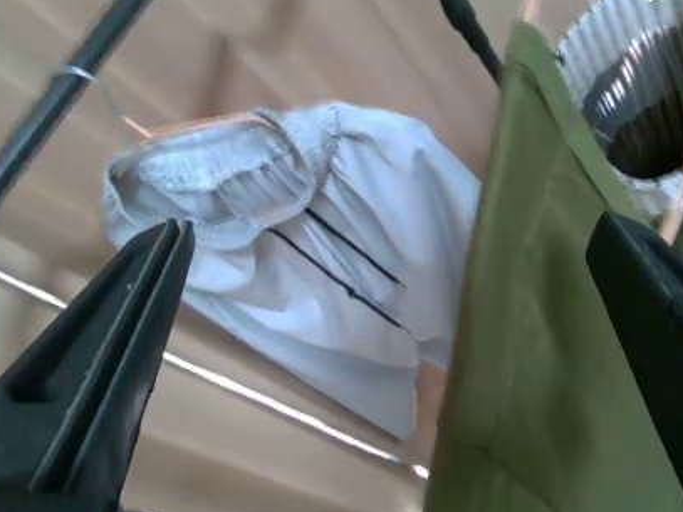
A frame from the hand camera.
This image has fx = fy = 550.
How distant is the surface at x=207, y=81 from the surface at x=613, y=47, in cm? 80.1cm
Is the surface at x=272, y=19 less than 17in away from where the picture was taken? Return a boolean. False
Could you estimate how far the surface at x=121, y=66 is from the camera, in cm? 57.0cm
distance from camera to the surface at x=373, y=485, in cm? 110.8cm
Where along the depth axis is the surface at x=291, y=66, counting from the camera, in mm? 698mm
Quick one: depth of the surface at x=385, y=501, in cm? 115.2cm
